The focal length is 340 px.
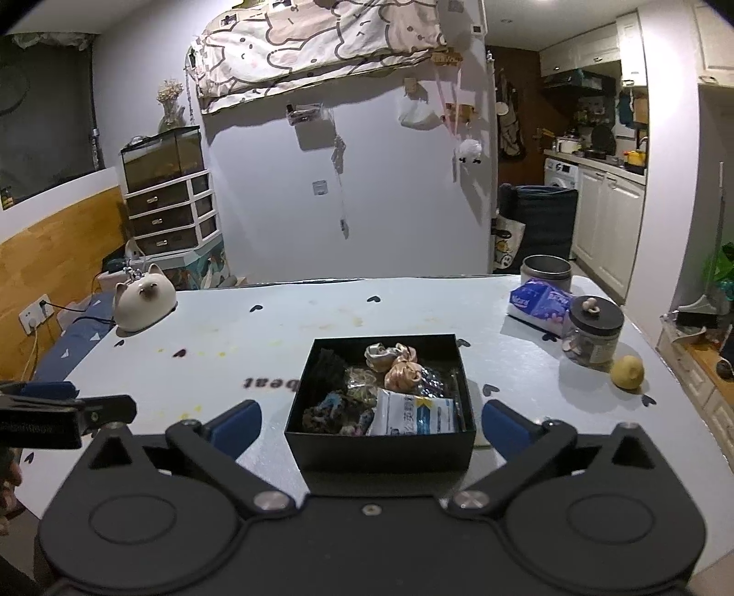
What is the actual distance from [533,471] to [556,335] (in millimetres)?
559

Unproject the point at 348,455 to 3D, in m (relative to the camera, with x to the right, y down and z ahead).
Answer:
(-0.028, 0.145, 0.341)

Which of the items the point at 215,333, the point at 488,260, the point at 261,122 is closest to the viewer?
the point at 215,333

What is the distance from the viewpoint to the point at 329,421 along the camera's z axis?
36.3 centimetres

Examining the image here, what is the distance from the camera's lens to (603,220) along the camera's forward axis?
76.18 inches

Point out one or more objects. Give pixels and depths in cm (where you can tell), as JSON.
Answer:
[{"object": "dark-lidded glass jar", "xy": [591, 336]}, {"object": "dark blue knitted scrunchie", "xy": [327, 410], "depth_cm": 38.0}, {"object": "peach satin scrunchie", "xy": [403, 373], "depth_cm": 39.8}, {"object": "black rectangular cardboard box", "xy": [381, 447], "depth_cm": 33.1}, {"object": "silvery-beige satin scrunchie", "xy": [379, 354], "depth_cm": 45.4}, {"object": "cream cat-shaped ornament", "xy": [142, 305], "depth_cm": 66.5}]

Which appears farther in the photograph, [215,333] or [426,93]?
[426,93]

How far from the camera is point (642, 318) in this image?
5.143ft

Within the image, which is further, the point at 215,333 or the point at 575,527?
the point at 215,333

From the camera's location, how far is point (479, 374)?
485mm

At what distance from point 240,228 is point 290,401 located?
1132mm

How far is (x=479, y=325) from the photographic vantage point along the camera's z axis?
59.7 cm

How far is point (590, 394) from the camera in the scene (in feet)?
1.363

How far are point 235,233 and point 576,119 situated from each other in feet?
10.734

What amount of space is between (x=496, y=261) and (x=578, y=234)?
1.542 metres

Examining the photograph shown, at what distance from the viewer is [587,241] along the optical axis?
223.4 centimetres

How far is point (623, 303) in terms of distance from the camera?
1804 millimetres

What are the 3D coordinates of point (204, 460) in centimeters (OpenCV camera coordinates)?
(-3.9, 3.2, 6.6)
